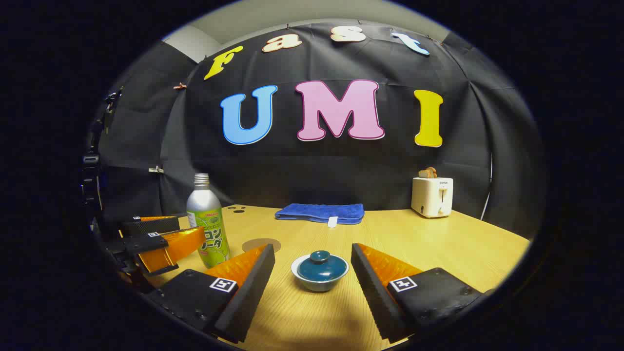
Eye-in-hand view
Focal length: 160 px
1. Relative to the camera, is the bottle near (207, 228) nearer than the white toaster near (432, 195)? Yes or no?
Yes.
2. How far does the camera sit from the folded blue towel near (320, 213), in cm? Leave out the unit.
64.8
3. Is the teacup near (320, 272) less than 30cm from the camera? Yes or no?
Yes.
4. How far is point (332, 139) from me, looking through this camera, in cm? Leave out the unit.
66.7
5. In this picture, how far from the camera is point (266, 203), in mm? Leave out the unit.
819
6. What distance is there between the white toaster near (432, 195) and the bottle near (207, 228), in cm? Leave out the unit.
67.0
